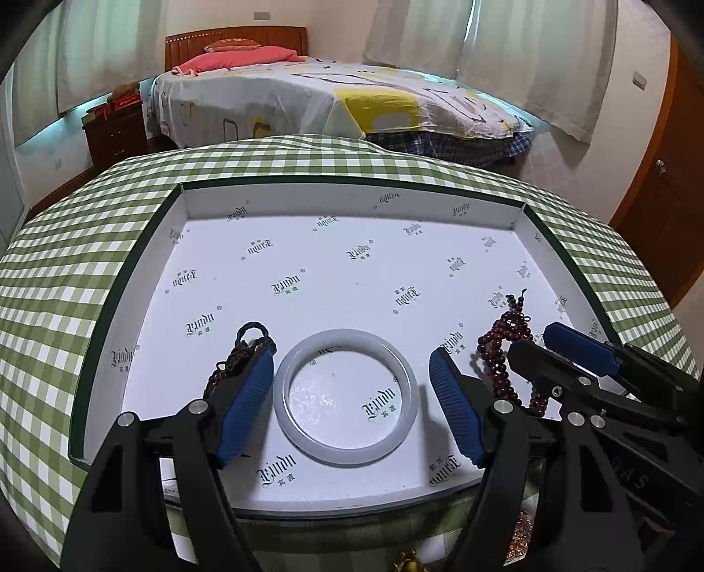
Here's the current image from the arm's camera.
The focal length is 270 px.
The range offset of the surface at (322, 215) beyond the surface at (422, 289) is 4.1 centimetres.
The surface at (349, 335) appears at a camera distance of 14.1 centimetres.
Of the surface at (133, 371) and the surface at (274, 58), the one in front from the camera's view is the surface at (133, 371).
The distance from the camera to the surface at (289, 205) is 21.2 centimetres.
